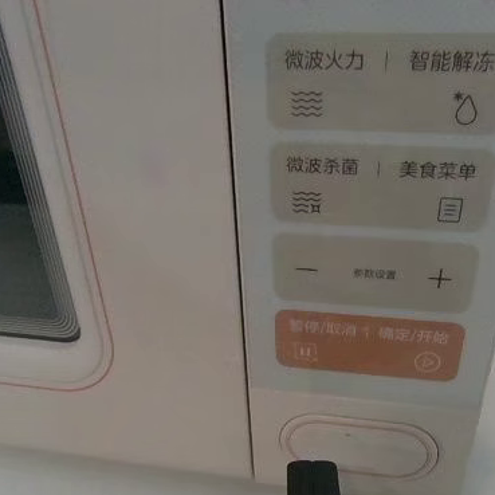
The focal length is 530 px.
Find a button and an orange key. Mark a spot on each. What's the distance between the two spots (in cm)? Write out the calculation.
Button: at (360, 448), depth ≈ 19.4 cm
Orange key: at (366, 345), depth ≈ 16.9 cm
Offset across the image ≈ 4.0 cm
Depth offset = 19.4 − 16.9 = 2.5 cm
Distance = √(offset across the image² + depth offset²) = √(4.0² + 2.5²) = 4.7 cm
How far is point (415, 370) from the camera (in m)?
0.171
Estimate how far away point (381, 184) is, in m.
0.141
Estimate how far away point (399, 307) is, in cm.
16.0
